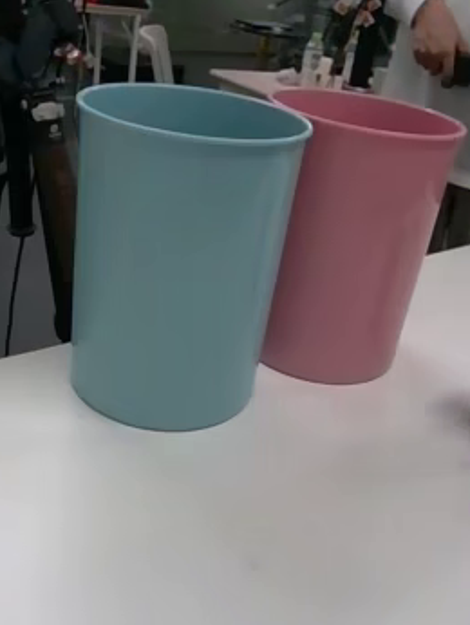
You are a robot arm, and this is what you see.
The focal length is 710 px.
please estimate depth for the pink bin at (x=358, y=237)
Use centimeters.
51.9 centimeters
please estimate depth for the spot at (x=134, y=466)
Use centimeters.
45.0 centimeters
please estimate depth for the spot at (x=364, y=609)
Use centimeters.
38.5 centimeters
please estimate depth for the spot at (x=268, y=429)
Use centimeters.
51.1 centimeters
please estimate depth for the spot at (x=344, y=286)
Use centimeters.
53.9 centimeters
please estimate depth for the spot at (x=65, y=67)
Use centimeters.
62.9 centimeters
